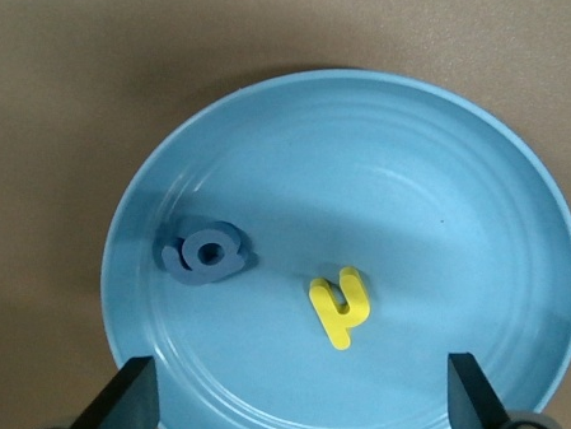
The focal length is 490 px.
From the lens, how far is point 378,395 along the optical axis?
0.238 metres

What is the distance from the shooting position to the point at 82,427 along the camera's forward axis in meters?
0.123

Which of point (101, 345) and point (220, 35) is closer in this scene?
point (220, 35)

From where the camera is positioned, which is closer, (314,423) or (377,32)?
(377,32)

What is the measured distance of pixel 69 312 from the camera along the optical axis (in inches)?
9.61

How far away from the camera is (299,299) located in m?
0.227

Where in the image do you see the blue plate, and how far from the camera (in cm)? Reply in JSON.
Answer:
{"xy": [499, 204], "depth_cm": 20.0}

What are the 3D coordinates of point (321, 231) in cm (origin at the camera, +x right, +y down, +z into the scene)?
(1.6, 0.7, 21.5)

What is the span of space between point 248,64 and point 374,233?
89mm

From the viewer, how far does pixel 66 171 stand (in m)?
0.220

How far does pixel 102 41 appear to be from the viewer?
201mm

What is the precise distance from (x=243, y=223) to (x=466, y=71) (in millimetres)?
113

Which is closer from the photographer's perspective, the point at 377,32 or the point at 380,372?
the point at 377,32

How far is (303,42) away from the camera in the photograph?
7.58 inches

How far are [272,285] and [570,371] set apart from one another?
0.149m

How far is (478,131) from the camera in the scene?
180mm

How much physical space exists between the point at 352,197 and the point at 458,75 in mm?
66

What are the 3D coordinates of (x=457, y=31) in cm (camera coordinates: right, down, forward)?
(6.8, -7.3, 18.5)
